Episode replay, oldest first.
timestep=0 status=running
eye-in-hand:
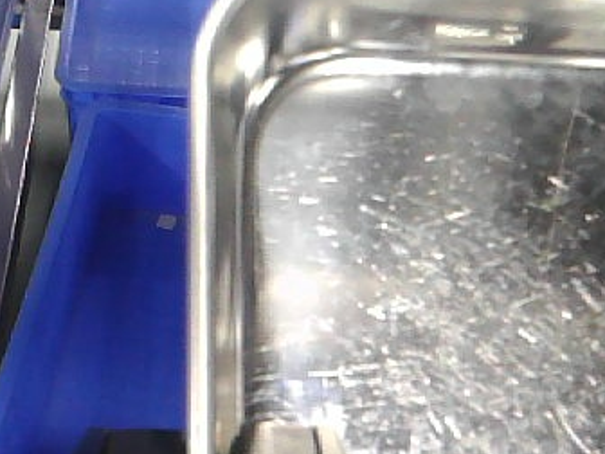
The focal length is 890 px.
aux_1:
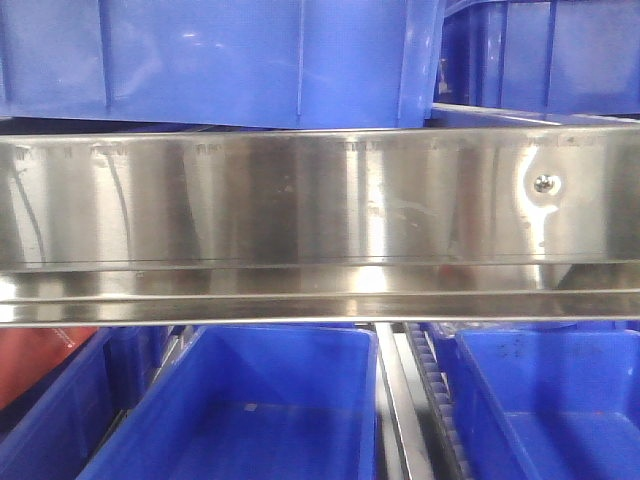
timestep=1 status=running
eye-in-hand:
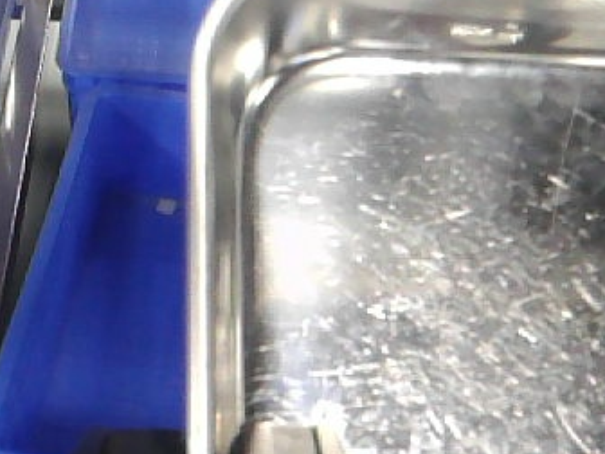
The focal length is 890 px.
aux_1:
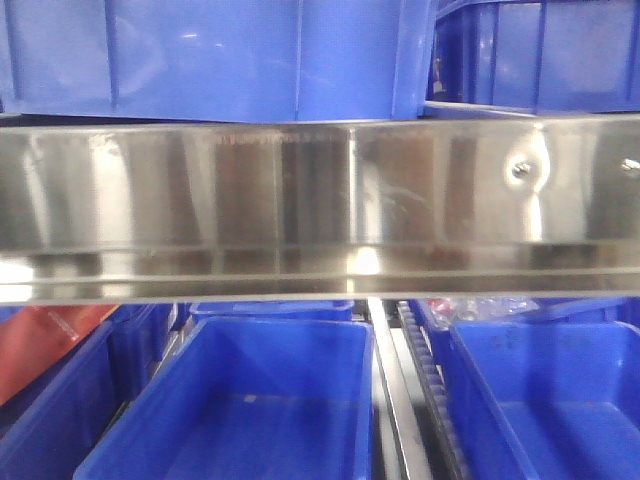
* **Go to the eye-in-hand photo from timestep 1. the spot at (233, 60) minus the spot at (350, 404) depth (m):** 0.03
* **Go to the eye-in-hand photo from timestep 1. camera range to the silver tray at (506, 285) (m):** 0.18
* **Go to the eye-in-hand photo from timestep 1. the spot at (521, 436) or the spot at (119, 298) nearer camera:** spot at (521, 436)
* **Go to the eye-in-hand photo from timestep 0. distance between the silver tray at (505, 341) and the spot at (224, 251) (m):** 0.05
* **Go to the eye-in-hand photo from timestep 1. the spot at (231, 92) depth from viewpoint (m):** 0.18
